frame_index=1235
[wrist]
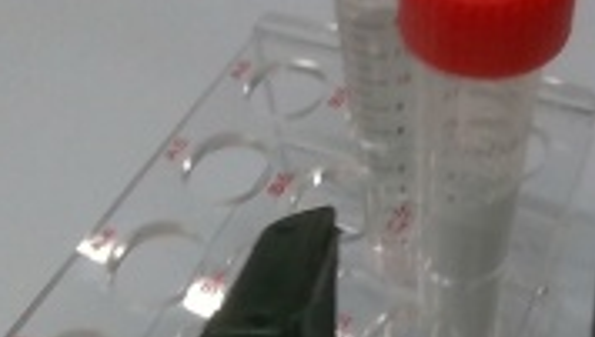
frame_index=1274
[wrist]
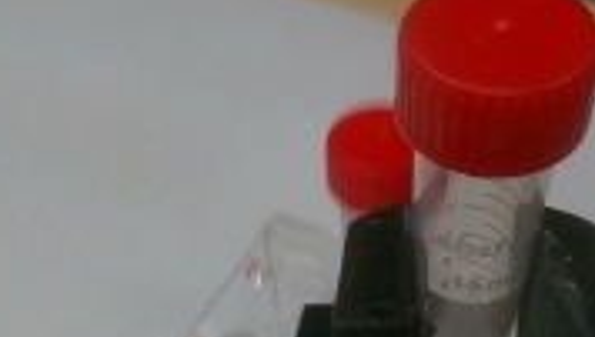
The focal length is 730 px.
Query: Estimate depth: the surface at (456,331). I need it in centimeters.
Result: Looks like 9.3 centimeters.
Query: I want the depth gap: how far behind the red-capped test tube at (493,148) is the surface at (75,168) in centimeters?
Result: Looks like 25.0 centimeters.
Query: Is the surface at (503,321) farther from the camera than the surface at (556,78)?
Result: yes
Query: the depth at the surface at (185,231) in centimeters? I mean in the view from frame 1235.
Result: About 13.5 centimeters.
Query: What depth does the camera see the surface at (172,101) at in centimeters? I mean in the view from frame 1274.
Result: Approximately 34.5 centimeters.
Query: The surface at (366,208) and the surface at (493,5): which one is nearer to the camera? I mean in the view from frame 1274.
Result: I'd say the surface at (493,5).
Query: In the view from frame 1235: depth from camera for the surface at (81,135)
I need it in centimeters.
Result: Looks like 26.0 centimeters.
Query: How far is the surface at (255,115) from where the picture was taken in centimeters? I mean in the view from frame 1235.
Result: The depth is 15.6 centimeters.
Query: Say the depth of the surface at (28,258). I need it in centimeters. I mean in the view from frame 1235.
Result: The depth is 22.7 centimeters.
